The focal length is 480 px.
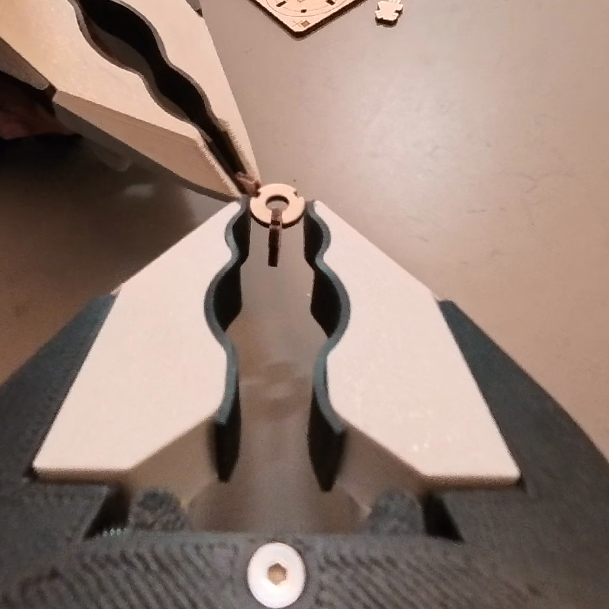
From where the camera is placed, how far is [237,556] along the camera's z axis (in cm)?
5.5

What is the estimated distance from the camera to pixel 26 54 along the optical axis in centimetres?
12.9

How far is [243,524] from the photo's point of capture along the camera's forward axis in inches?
6.61

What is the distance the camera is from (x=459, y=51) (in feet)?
0.760

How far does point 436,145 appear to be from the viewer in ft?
0.699

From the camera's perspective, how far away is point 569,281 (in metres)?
0.184

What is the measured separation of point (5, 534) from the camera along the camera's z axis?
0.193ft

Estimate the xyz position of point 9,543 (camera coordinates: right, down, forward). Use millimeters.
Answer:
(-35, 27, 58)

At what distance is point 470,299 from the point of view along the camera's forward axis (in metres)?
0.186

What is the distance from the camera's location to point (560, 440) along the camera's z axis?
7.3cm
